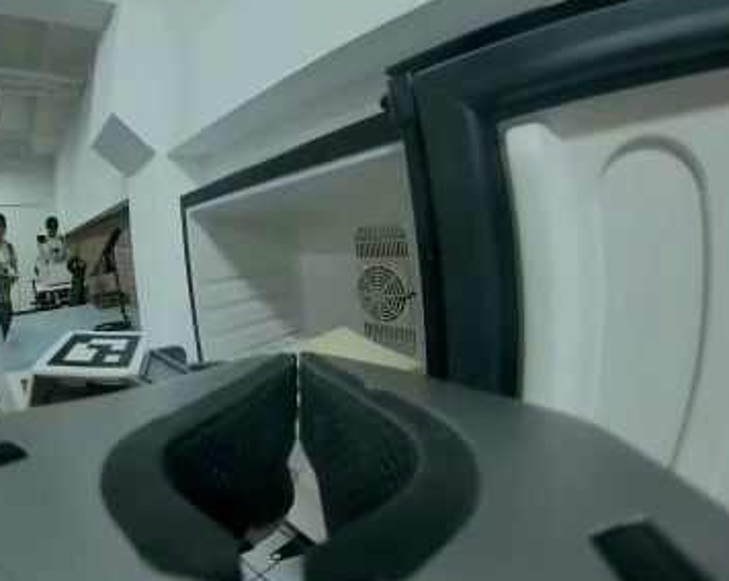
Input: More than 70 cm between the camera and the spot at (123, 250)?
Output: Yes
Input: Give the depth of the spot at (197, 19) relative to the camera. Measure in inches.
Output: 22.7 in
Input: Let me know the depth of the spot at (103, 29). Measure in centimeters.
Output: 65.3 cm
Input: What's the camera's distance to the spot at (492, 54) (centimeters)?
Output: 8.6 cm
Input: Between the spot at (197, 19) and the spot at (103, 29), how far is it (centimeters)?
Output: 60.6 cm
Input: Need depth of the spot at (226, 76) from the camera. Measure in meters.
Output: 0.563 m
